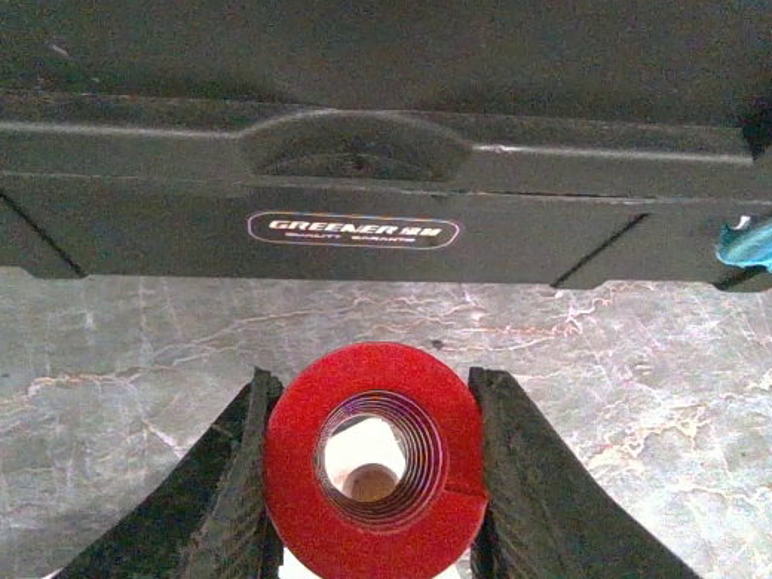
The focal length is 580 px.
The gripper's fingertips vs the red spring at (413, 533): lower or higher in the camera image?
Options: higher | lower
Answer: higher
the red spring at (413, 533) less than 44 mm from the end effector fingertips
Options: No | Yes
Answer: Yes
